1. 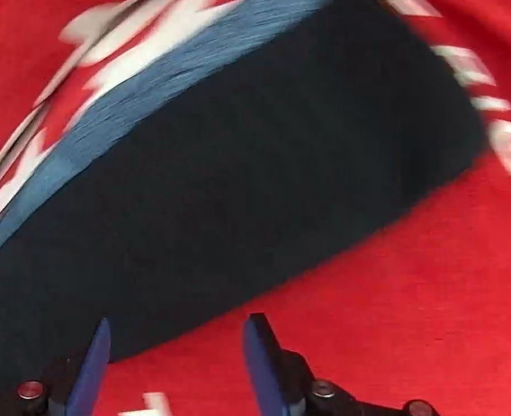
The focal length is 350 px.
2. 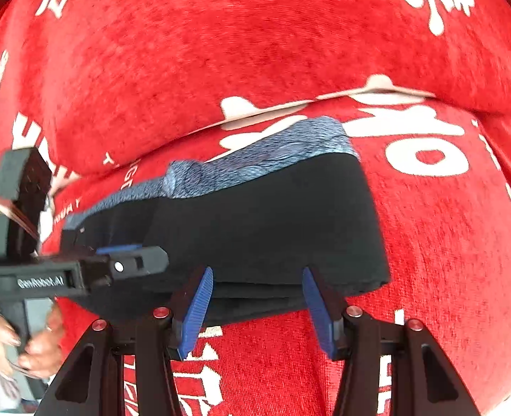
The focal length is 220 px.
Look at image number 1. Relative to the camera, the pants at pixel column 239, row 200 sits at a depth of 17 centimetres.
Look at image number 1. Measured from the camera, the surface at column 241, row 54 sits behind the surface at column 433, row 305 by 3 centimetres.
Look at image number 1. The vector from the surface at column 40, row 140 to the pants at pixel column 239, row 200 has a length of 22 centimetres.
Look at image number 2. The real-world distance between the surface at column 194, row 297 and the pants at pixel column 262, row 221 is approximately 10 centimetres.
